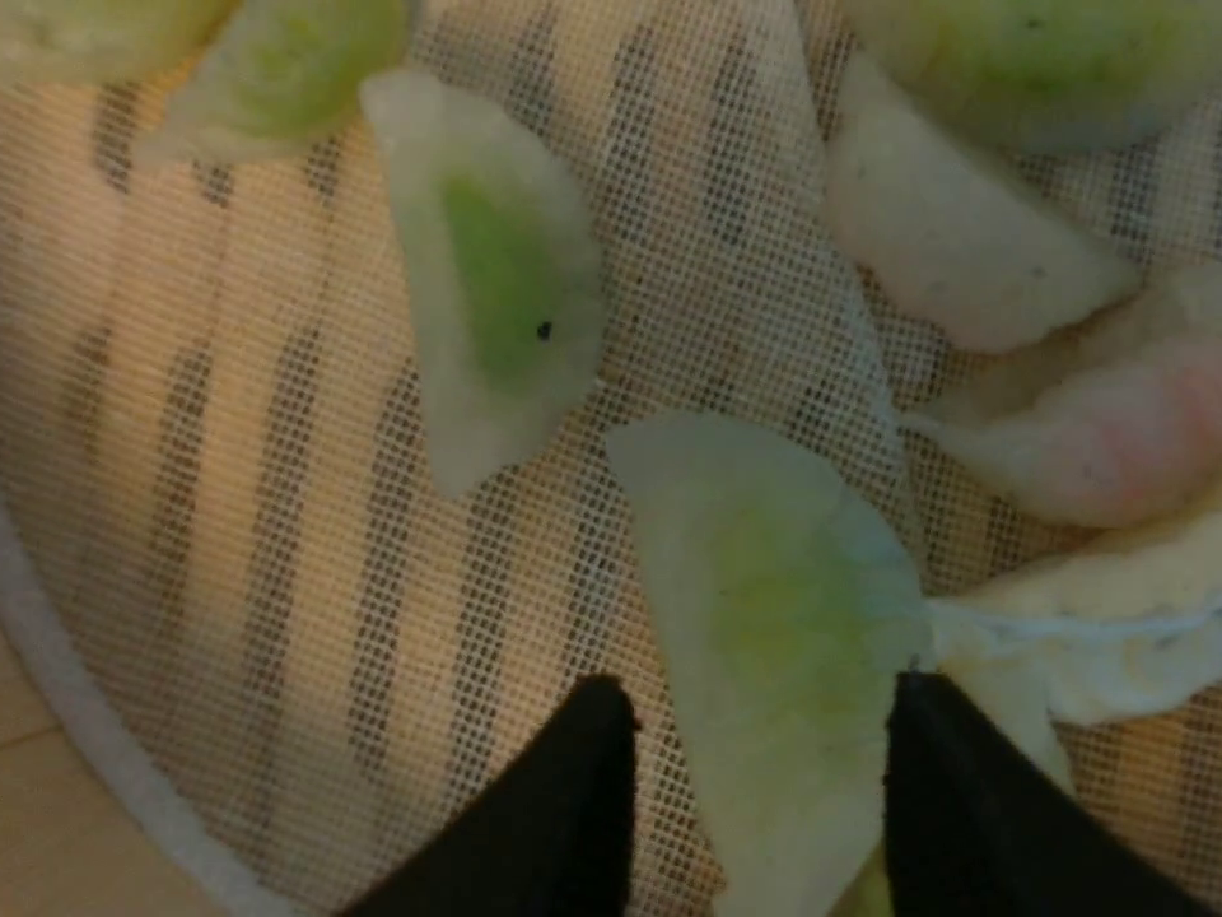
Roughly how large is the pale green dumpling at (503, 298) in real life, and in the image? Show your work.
Actual span ≈ 4.5 cm
Edge pixels: (465, 90), (533, 455)
Span in the image = √((533 - 465)² + (455 - 90)²) = 371 px
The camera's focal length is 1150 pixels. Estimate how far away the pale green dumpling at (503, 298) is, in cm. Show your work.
Depth = focal length × actual span / span in the image = 1150 × 4.5 / 371 = 13.9 cm
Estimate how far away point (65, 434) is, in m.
0.14
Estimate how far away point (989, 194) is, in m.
0.14
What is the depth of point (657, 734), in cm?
14.7
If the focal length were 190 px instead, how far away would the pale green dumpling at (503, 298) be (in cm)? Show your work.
Depth = focal length × actual span / span in the image = 190 × 4.5 / 371 = 2.3 cm
